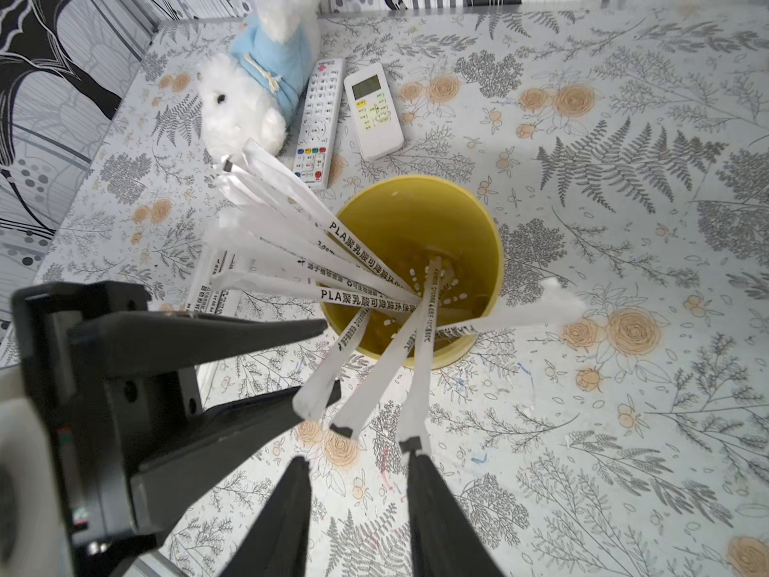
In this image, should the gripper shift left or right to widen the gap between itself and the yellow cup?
left

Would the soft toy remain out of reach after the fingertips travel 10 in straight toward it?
Yes.

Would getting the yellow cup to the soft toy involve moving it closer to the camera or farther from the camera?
farther

